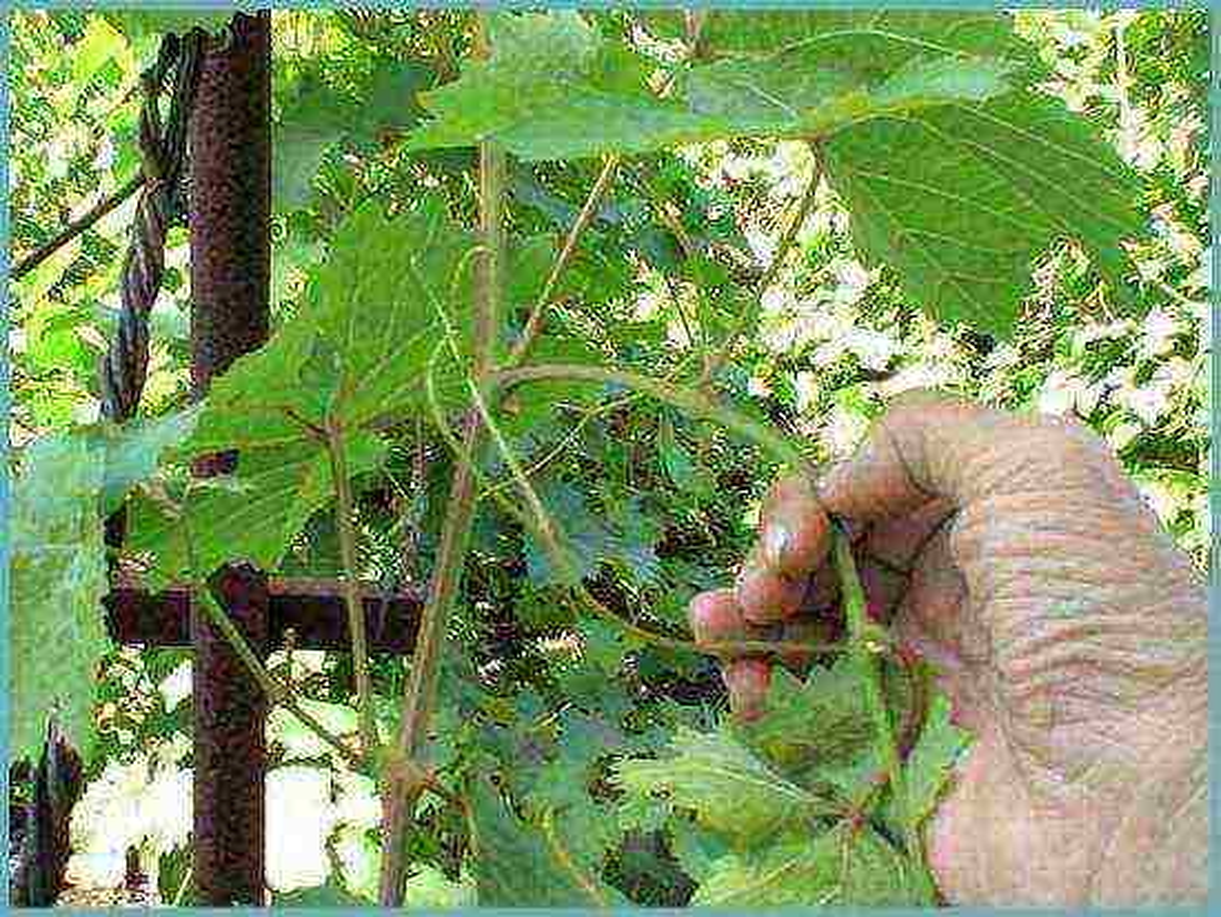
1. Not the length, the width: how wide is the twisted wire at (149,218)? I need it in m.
0.01
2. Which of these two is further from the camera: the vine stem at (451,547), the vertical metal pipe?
vertical metal pipe
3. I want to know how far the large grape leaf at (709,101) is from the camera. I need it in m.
0.65
